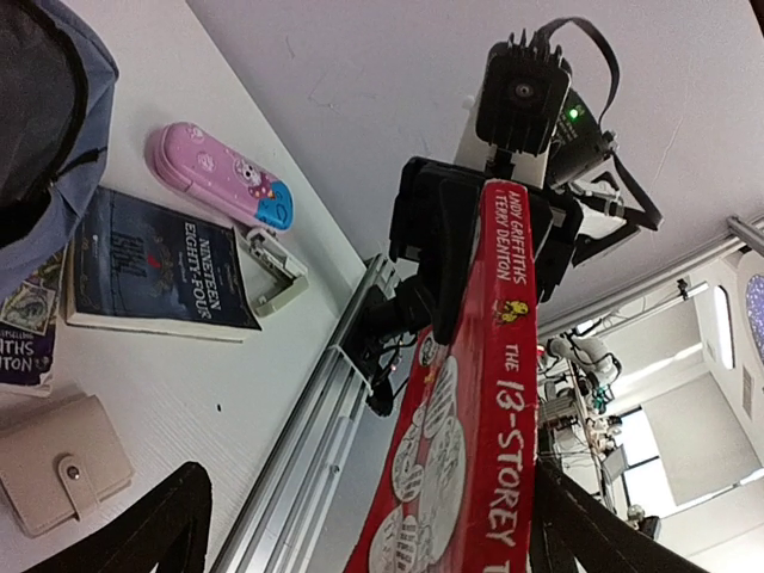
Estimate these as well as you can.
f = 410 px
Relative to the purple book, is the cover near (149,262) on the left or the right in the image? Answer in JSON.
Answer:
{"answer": "right"}
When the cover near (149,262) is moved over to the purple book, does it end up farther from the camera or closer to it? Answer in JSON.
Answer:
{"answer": "closer"}
